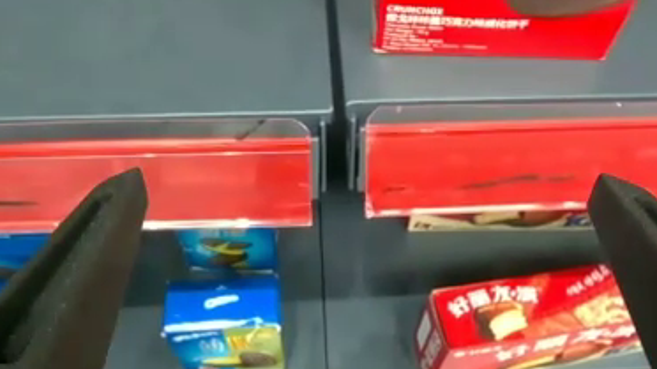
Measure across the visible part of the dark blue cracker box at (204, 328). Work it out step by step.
True size ≈ 9.6 cm
Edge pixels: (163, 332), (279, 323)
Size in the image = √((279 − 163)² + (332 − 323)²) = 116 px
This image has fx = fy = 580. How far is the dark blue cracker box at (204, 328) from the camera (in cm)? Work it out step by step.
Depth = focal length × true size / size in the image = 580 × 9.6 / 116 = 48.0 cm
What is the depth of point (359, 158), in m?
0.229
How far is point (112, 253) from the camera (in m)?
0.102
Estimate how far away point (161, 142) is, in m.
0.221
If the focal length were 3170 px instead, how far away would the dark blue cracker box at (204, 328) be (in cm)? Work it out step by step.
Depth = focal length × true size / size in the image = 3170 × 9.6 / 116 = 262.3 cm
